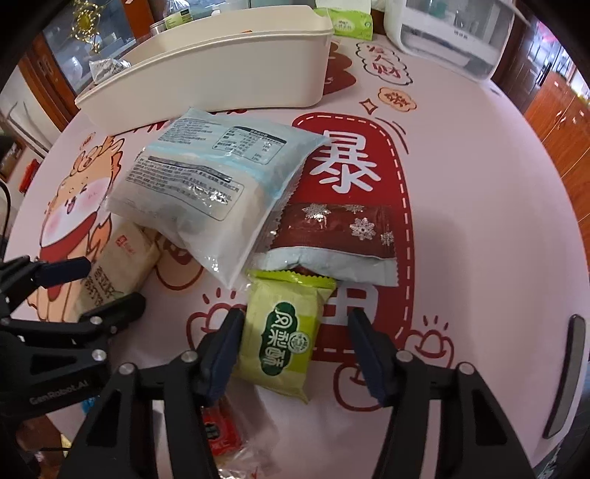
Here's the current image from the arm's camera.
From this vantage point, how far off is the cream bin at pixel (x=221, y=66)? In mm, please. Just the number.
137
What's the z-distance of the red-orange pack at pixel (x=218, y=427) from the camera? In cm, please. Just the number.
8.0
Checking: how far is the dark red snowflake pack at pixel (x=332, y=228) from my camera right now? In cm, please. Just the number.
12.4
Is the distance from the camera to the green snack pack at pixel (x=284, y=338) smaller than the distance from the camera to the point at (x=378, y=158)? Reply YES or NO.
YES
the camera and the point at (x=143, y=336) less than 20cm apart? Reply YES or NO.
YES
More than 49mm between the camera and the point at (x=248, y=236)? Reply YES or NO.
YES
